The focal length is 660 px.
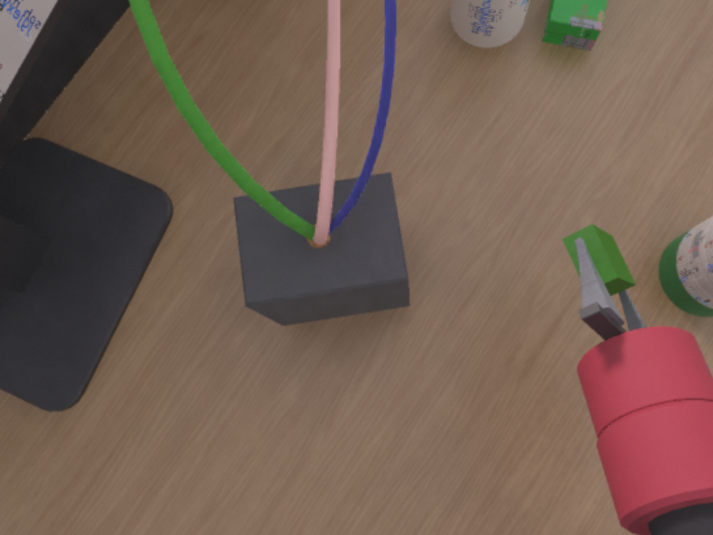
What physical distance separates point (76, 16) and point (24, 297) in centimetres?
28.4

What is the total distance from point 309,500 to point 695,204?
0.423 m

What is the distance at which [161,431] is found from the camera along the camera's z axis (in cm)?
57.9

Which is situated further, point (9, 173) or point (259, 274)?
point (9, 173)

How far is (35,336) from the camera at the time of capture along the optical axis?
0.594 metres

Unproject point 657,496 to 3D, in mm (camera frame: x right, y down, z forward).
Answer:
(140, 107, 304)

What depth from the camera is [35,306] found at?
60.0 centimetres

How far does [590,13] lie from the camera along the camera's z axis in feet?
1.901

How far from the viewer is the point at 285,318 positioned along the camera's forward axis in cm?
54.2

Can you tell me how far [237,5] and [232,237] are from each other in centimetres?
23.4

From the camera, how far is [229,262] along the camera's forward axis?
1.977 ft

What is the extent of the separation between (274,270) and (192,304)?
0.563 feet

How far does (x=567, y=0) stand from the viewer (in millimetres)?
584

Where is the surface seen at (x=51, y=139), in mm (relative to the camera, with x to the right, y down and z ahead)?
(-291, -123, 641)

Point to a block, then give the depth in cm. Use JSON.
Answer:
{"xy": [602, 258], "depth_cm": 39.3}

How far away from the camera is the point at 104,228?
0.608 metres

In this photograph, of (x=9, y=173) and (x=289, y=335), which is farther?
(x=9, y=173)
